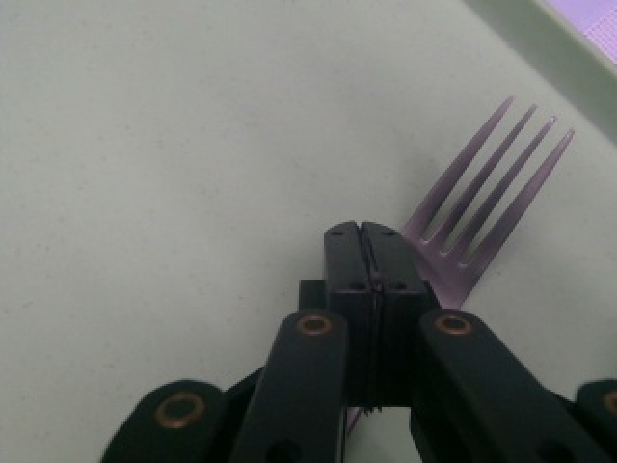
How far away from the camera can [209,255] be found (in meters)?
0.115

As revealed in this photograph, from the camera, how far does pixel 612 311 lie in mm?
111

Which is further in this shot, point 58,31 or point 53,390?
point 58,31

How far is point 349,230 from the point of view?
10.3 cm

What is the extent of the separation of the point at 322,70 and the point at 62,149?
0.260 ft

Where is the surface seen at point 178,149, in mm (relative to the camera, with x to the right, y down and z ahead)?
(-37, -24, 122)

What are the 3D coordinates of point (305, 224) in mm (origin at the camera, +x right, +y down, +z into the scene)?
(-1, -2, 117)

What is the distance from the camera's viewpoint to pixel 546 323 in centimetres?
11.0

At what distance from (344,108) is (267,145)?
0.025 metres

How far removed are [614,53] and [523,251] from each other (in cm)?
7.6

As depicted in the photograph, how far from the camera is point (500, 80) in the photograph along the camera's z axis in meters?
0.125

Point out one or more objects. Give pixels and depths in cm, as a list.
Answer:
- metal fork (438, 263): 9.6 cm

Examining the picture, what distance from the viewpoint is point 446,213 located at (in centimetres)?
11.7

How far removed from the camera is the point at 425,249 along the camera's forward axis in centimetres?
9.7

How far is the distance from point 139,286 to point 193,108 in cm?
5.3

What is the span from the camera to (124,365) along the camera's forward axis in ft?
0.355
